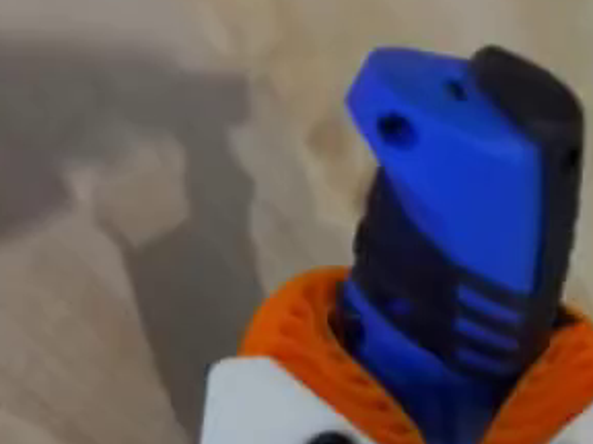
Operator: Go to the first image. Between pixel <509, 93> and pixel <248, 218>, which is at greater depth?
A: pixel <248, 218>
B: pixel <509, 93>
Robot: A
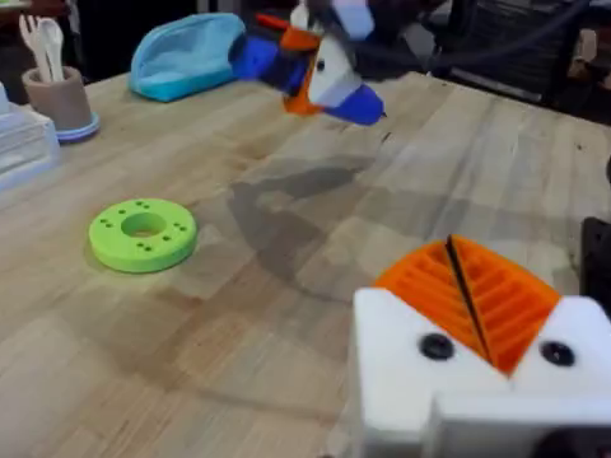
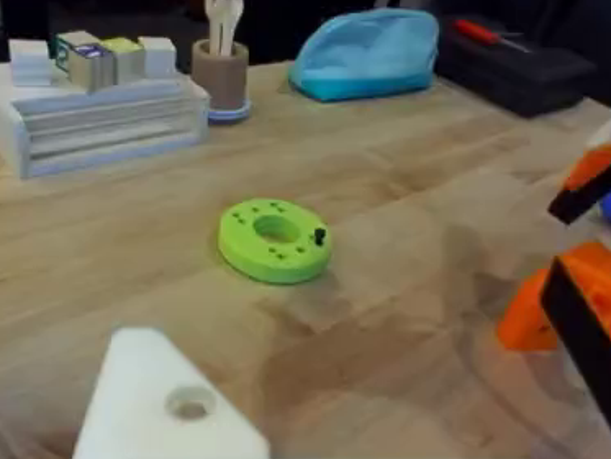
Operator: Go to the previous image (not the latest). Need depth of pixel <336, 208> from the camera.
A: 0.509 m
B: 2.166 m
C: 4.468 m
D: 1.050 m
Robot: A
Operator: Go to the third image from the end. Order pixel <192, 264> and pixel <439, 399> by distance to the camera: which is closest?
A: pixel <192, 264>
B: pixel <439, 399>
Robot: B
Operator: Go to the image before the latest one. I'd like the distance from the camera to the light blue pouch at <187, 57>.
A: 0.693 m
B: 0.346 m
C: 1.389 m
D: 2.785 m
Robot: A
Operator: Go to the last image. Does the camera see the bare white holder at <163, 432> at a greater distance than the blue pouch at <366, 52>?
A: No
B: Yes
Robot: A
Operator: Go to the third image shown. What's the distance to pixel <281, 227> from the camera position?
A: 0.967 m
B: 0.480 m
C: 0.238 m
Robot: B
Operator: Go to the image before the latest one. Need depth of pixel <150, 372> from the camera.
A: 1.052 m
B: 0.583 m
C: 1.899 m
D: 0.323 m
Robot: D
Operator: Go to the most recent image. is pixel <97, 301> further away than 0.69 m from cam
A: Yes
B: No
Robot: B
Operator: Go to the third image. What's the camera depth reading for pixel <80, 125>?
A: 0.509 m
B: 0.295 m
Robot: A
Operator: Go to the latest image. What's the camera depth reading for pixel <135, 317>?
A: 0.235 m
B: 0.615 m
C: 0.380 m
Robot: C
